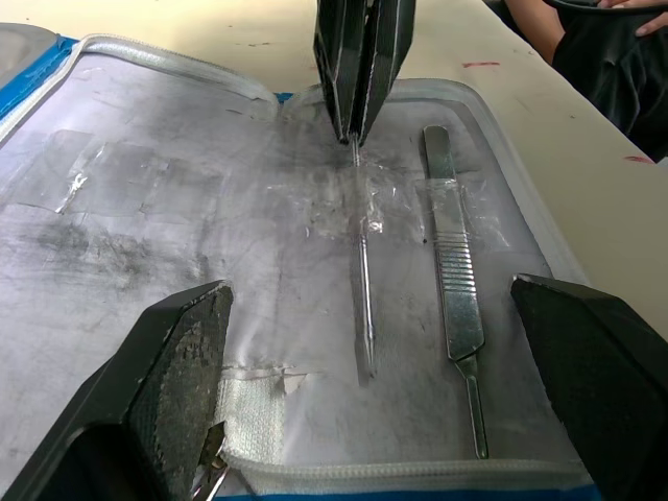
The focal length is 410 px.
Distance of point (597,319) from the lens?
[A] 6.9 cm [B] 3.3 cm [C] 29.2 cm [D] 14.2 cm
A
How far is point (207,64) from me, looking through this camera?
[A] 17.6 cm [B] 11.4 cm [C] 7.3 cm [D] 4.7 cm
A
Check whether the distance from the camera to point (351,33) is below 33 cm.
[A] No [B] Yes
B
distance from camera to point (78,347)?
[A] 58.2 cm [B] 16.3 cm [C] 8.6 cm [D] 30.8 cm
C
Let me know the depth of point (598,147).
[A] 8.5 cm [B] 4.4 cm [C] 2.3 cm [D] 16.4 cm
D
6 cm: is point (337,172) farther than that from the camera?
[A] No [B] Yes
B
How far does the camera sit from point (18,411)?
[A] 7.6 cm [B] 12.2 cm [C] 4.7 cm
A
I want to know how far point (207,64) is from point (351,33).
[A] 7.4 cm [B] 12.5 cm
A
